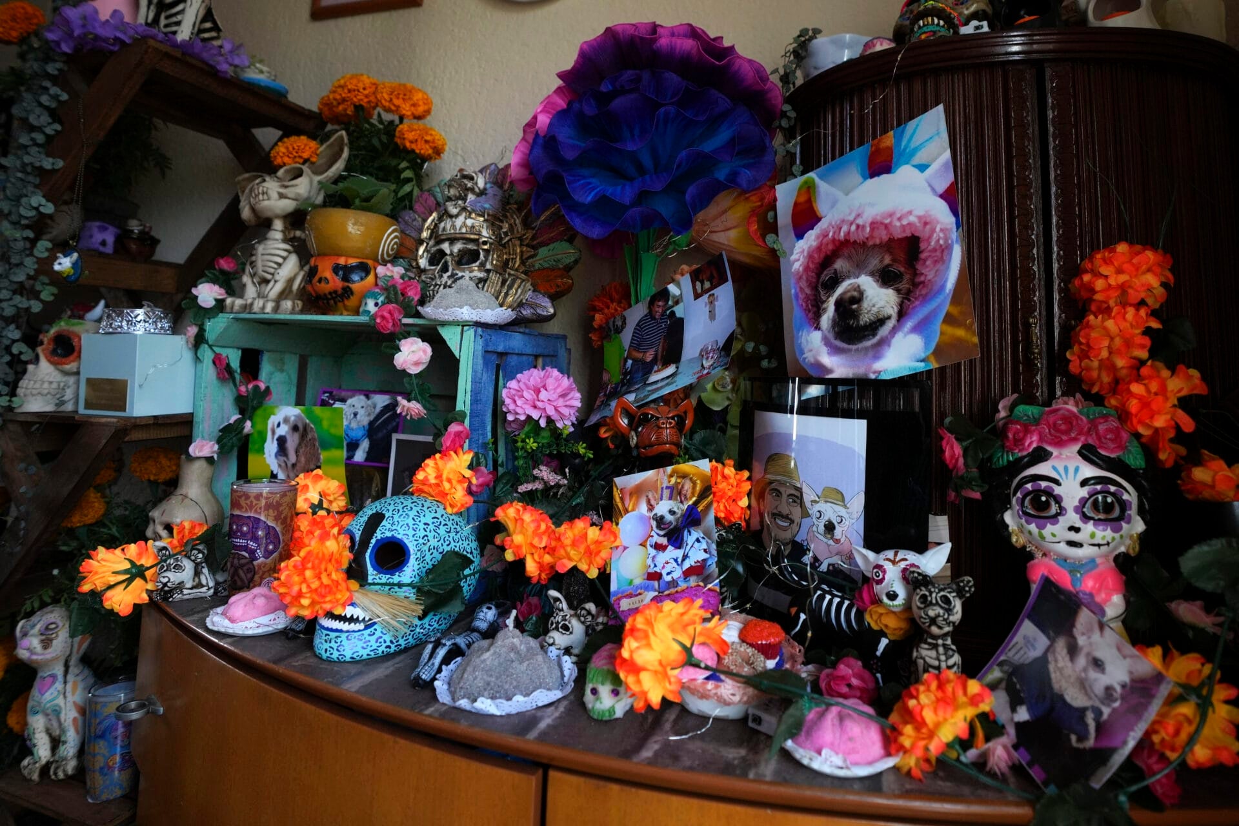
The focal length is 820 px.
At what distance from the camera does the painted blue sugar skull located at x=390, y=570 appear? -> approx. 0.744 m
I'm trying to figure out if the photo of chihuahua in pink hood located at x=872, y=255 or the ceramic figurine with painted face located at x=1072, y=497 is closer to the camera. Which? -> the ceramic figurine with painted face
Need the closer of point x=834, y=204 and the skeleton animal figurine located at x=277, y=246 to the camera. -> point x=834, y=204
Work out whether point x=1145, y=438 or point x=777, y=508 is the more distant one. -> point x=777, y=508
